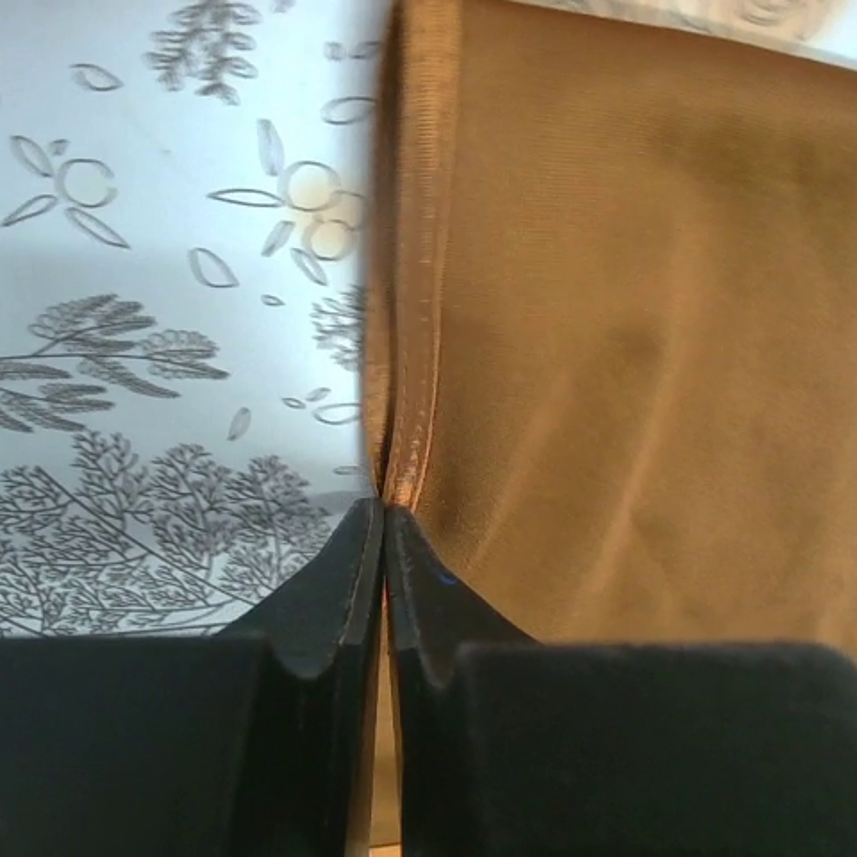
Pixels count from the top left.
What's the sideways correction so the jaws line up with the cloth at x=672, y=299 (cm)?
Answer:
Close to 6.2cm right.
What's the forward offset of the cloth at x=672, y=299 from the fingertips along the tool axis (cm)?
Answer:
3.8cm or so.
